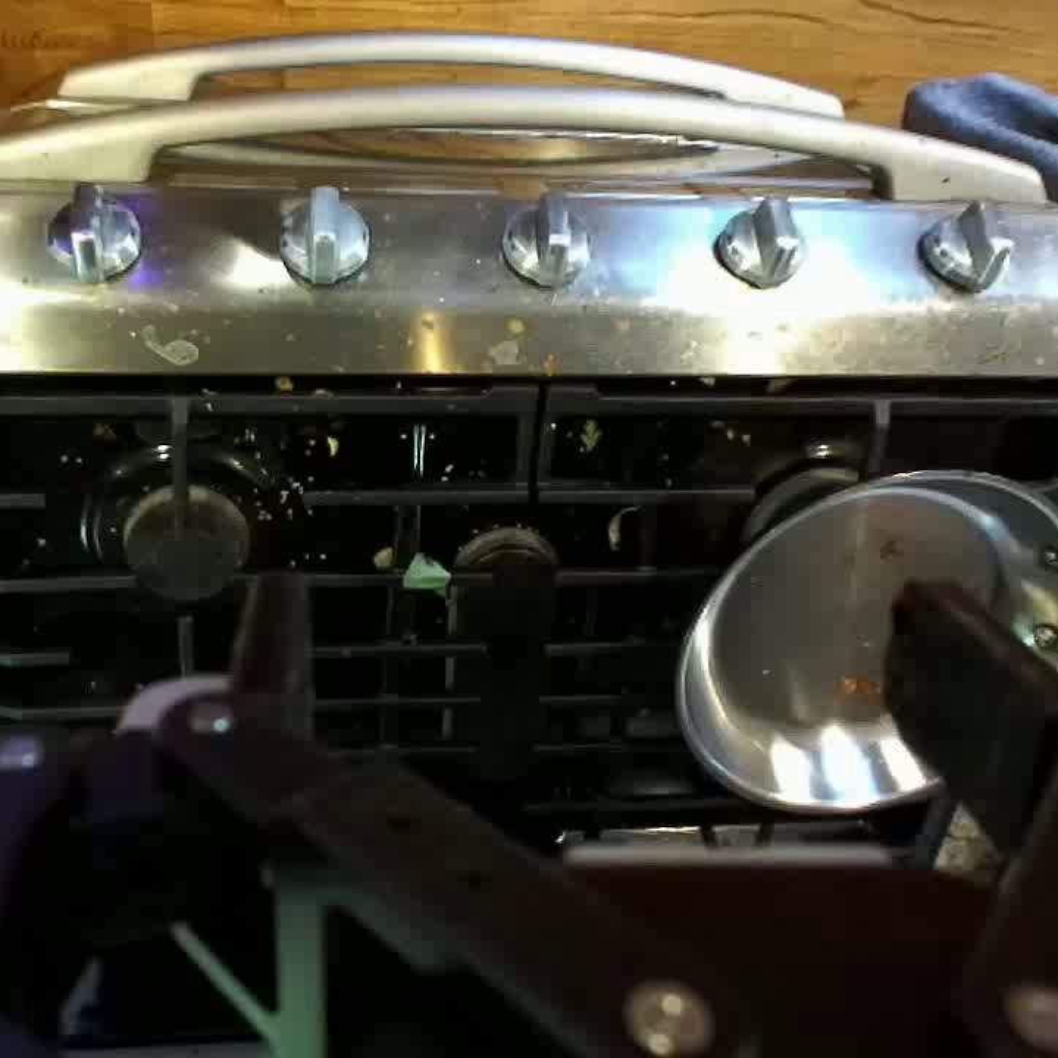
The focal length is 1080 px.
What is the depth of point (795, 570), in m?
0.716
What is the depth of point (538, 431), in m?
0.666
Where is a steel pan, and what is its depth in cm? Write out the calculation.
Pixel: (853, 645)
Edge pixels: (719, 779), (1031, 495)
Size in the image = sqrt((1031 - 719)**2 + (779 - 495)**2) = 422 px
Physical size ~ 27.0 cm
Distance = focal length * physical size / size in the image = 1080 * 27.0 / 422 = 69.1 cm
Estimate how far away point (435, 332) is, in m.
0.621
